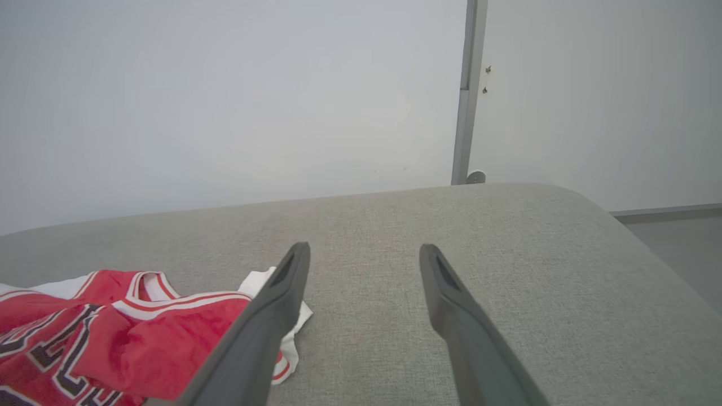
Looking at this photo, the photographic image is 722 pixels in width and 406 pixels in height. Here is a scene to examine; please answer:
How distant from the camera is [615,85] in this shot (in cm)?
55.6

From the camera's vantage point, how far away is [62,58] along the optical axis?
44.6 cm

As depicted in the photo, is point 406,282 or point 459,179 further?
point 459,179

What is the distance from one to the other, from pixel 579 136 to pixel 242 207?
0.713 m

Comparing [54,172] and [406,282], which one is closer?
[406,282]

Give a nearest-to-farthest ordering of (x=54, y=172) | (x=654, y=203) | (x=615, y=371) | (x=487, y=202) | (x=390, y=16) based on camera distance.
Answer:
(x=615, y=371), (x=487, y=202), (x=390, y=16), (x=54, y=172), (x=654, y=203)

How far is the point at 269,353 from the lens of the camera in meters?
0.071

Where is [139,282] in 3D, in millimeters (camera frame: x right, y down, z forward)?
(-228, 83, 283)

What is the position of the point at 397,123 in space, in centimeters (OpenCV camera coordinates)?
(7.0, -14.8, 52.7)

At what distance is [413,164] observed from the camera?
0.575 m

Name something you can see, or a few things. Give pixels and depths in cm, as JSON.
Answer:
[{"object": "garment", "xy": [123, 326], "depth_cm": 20.8}, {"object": "grey cushion", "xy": [507, 271], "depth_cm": 27.2}]

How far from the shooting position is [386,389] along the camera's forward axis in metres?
0.196

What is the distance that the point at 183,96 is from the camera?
488 mm

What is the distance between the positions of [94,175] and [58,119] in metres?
0.121

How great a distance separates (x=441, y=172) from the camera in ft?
1.917

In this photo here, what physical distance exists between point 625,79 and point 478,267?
23.34 inches

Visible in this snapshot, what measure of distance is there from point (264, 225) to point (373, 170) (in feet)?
0.912

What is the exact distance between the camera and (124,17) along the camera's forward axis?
42.0cm
